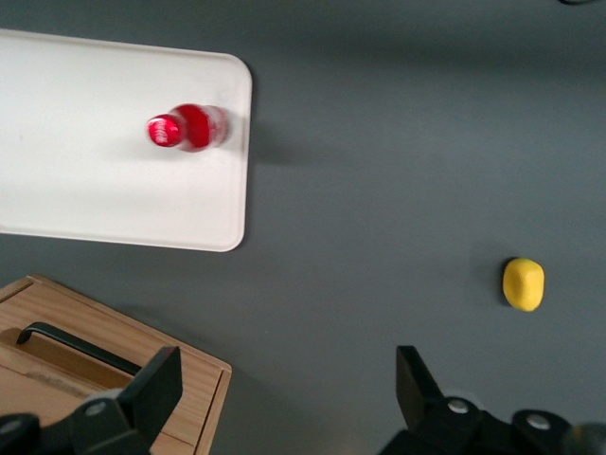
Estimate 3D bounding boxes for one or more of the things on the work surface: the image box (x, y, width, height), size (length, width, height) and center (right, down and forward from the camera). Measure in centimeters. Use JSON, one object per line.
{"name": "yellow lemon", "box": [503, 258, 41, 54], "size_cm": [7.5, 4.4, 4.8], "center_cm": [32.6, 8.2, 54.1]}

